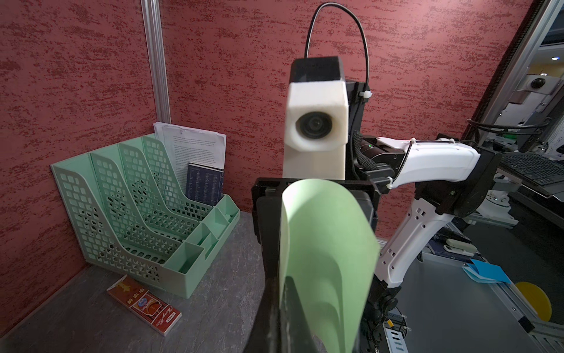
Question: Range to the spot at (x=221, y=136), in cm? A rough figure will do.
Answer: 69 cm.

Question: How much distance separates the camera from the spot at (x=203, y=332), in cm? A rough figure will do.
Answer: 45 cm.

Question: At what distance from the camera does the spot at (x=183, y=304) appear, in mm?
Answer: 495 mm.

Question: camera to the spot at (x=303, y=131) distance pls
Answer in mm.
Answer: 113 mm.

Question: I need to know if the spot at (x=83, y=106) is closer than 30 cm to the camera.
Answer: No.

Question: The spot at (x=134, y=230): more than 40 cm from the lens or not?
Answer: Yes.

